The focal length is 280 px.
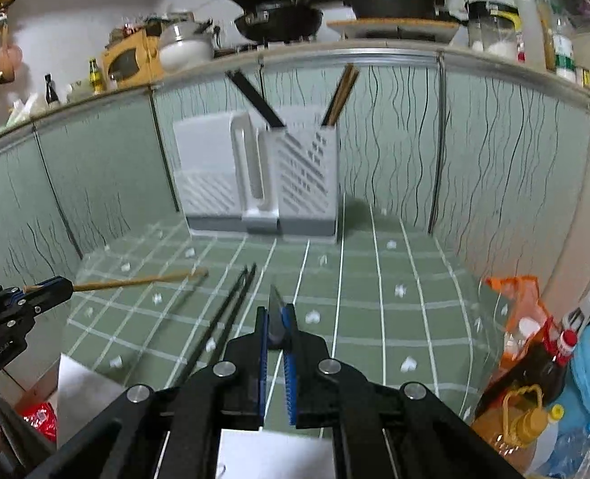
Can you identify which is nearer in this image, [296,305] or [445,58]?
[296,305]

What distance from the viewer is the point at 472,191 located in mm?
552

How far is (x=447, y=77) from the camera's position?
45.1 centimetres

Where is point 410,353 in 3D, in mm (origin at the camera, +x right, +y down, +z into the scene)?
(112, 106, 230)

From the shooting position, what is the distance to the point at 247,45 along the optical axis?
96.8 centimetres

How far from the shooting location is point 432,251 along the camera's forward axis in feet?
1.188

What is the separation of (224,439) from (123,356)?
0.488 feet

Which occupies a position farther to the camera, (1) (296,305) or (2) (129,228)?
(2) (129,228)

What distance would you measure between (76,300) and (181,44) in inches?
30.89

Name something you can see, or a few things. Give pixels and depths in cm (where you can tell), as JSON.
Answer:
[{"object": "long pale stick", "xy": [135, 282]}, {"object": "black chopstick", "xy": [275, 310]}, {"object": "table", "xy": [365, 322], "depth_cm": 26.8}]

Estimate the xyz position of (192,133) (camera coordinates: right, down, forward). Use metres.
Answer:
(-0.146, -0.156, 0.362)

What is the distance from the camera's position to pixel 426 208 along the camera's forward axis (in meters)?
0.640

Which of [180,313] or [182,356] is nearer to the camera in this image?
[182,356]

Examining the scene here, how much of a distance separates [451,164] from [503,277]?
36.0 centimetres

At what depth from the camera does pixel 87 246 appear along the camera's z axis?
2.237ft

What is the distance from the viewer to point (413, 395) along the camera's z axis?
6.5 centimetres

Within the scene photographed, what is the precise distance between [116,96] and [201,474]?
3.206 ft

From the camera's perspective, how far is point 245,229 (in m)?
0.411
